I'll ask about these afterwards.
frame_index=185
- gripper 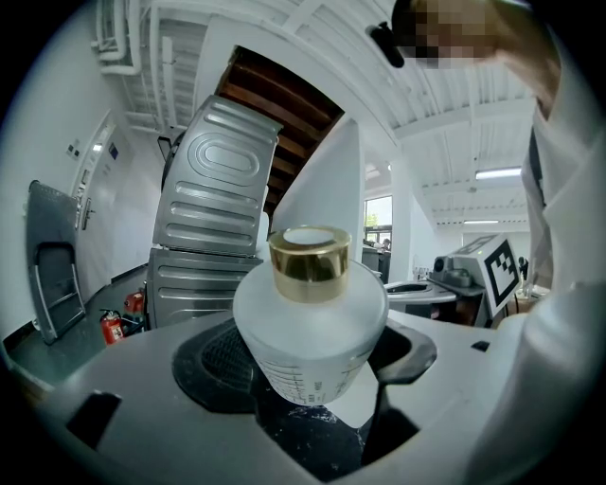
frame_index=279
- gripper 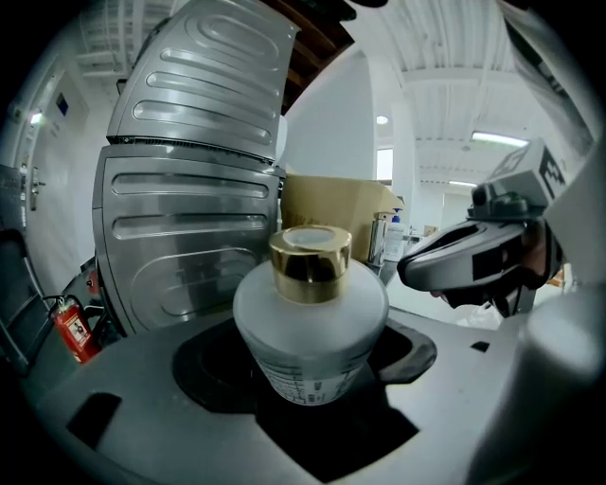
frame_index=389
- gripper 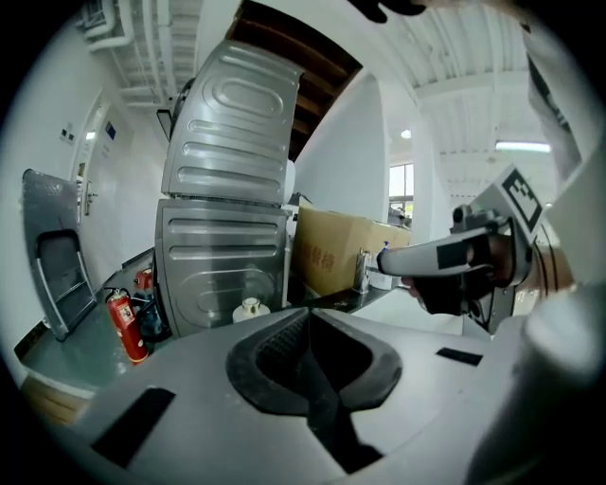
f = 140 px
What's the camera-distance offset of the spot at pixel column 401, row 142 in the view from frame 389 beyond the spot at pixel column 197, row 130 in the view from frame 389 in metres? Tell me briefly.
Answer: 2.64 metres behind.
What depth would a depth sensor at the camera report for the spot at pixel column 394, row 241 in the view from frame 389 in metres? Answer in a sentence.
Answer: It's roughly 0.66 metres from the lens.
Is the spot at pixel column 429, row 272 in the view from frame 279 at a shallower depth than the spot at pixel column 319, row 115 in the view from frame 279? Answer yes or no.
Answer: Yes.
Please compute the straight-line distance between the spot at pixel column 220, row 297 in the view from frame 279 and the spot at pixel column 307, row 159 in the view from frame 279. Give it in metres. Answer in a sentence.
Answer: It's about 1.38 metres.
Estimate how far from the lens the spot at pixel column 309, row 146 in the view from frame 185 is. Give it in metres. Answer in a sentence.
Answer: I'd estimate 1.59 metres.
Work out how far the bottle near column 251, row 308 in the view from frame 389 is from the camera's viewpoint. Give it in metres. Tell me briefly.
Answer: 0.22 metres or so.
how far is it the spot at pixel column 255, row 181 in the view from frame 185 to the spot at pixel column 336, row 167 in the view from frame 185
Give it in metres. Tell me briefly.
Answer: Estimated: 1.07 metres.
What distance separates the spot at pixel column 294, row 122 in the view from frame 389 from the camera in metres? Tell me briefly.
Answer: 1.39 metres from the camera.
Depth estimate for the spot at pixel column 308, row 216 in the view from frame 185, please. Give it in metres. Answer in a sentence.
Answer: That's 1.67 metres.
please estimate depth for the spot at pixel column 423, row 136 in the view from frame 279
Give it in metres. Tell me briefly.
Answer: Maybe 2.04 metres.
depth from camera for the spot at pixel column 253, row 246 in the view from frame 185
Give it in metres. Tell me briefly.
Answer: Roughly 0.68 metres.
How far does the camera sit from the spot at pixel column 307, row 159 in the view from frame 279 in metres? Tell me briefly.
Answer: Looks like 1.30 metres.
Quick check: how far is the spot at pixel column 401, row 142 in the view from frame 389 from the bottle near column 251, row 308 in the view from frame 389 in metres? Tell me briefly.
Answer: ~4.78 metres
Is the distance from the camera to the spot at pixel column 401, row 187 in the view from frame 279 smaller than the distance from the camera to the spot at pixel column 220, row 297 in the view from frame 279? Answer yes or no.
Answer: No.
